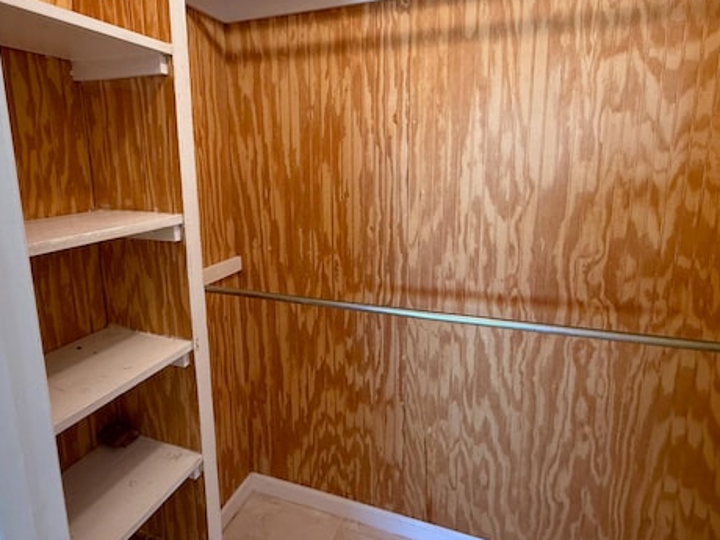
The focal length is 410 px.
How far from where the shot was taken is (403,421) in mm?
1708

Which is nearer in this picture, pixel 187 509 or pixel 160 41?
pixel 160 41

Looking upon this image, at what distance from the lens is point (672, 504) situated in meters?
1.49

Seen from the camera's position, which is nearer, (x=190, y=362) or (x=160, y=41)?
(x=160, y=41)

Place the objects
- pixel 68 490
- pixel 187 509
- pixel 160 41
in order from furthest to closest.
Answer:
pixel 187 509, pixel 68 490, pixel 160 41

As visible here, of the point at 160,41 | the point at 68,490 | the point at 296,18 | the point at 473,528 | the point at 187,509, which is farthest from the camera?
the point at 473,528

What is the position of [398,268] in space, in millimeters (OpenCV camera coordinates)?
(137, -15, 1551)

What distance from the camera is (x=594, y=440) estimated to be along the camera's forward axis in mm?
1501

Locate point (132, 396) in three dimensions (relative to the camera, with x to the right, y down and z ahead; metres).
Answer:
(-0.62, 0.34, 1.11)

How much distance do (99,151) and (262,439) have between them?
147 cm

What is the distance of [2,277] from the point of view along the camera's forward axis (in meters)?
0.41

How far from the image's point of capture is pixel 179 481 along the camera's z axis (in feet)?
3.33

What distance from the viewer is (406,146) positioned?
4.70 ft

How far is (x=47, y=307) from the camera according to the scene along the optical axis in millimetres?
928

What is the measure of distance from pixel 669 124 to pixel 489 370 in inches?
37.8

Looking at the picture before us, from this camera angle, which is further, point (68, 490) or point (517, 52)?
point (517, 52)

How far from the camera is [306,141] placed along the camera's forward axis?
1516 mm

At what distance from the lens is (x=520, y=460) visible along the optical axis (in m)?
1.60

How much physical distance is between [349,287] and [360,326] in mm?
165

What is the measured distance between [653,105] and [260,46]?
4.34 ft

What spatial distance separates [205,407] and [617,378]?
1.29m

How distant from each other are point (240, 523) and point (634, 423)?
158 cm

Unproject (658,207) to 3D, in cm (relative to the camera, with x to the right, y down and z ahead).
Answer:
(89, -20, 128)
